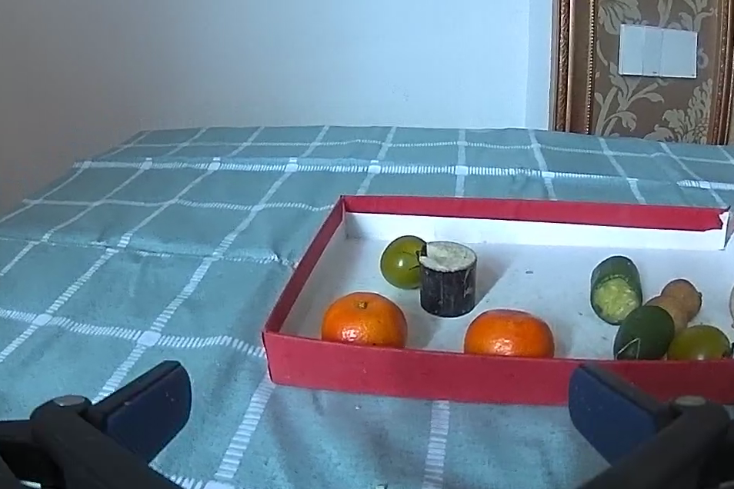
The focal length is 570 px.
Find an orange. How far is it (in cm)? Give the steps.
Location: (359, 317)
Edge pixels: (325, 313), (406, 322)
Span in the image = √((406 - 325)² + (322 - 313)²) = 81 px
Real span ≈ 4.0 cm
Depth = focal length × real span / span in the image = 570 × 4.0 / 81 = 28.1 cm
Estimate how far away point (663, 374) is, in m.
0.236
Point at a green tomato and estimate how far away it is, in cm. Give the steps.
Location: (398, 262)
Edge pixels: (397, 288), (406, 235)
Span in the image = √((406 - 397)² + (288 - 235)²) = 54 px
Real span ≈ 3.3 cm
Depth = focal length × real span / span in the image = 570 × 3.3 / 54 = 34.8 cm
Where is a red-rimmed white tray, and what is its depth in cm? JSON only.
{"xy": [539, 251], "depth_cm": 40.4}
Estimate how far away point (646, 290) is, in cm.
35.1
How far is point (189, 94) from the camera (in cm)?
91.2
